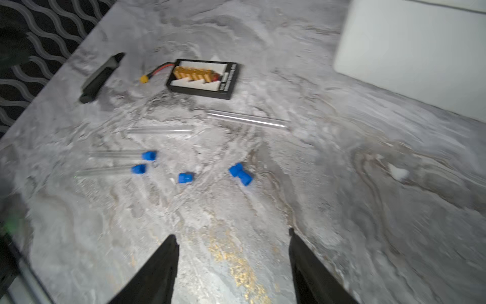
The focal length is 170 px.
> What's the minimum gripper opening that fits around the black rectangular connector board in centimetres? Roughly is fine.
Close to 7 cm.
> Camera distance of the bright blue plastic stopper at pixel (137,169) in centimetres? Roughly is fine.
Roughly 30 cm from the viewpoint.
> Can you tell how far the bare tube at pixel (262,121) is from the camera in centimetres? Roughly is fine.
Approximately 29 cm.
